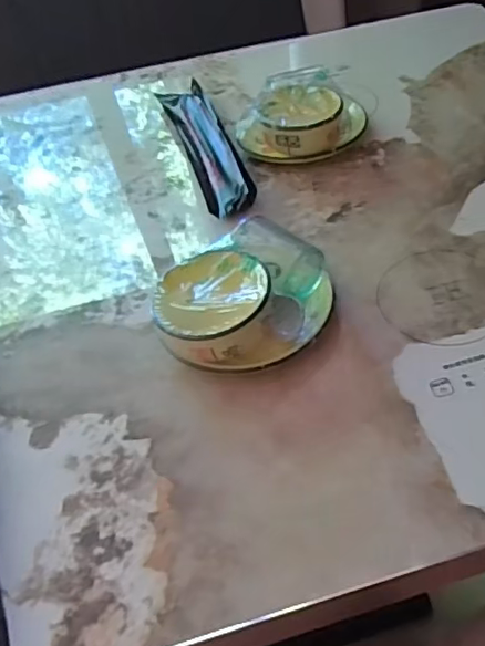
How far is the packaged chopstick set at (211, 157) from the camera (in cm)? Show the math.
Edges: (183, 92), (240, 212)
True span ≈ 15.5 cm
Span in pixels = √((240 − 183)² + (212 − 92)²) = 133 px
Focal length ≈ 630 px
Depth = focal length × true span / span in pixels = 630 × 15.5 / 133 = 73.4 cm
